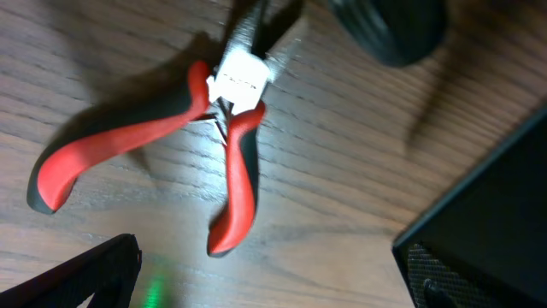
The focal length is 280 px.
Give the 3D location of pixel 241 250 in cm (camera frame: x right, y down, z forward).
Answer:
(-1.8, 5.0, 14.7)

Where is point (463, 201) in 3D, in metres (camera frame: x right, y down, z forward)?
(0.084, 0.021, 0.123)

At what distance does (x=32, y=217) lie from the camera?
0.116 m

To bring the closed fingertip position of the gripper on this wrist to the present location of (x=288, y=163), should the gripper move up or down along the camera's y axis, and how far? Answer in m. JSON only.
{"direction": "up", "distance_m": 0.030}

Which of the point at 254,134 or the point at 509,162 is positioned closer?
the point at 254,134

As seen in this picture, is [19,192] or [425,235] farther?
[425,235]

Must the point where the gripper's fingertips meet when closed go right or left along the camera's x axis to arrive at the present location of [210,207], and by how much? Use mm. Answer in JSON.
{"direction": "left", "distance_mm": 28}

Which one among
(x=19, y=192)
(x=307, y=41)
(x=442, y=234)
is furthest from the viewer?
(x=442, y=234)

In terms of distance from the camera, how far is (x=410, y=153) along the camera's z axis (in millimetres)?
110

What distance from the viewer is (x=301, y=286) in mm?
182

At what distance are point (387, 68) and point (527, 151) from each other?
2.67 inches

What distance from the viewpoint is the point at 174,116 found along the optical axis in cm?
7.7

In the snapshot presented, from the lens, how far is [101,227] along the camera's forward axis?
124 millimetres

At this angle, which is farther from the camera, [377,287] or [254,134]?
[377,287]

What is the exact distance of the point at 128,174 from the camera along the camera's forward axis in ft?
0.344

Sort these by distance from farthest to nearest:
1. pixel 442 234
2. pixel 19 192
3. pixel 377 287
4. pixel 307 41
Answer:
1. pixel 377 287
2. pixel 442 234
3. pixel 19 192
4. pixel 307 41

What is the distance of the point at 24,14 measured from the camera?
6.8 centimetres

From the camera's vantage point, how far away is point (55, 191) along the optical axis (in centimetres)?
8.9

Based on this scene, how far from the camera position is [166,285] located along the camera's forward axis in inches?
6.51

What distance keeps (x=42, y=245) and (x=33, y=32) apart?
0.351ft

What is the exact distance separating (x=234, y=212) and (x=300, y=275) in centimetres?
8.9

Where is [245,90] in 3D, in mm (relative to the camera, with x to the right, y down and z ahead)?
(-8, -18, 76)

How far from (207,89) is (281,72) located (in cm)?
2.3

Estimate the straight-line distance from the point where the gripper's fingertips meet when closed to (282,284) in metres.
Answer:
0.097

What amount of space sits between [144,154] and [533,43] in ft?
0.432

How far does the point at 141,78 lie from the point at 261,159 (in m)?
0.049

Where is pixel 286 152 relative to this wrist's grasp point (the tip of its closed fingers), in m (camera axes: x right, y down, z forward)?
(0.005, -0.034, 0.009)
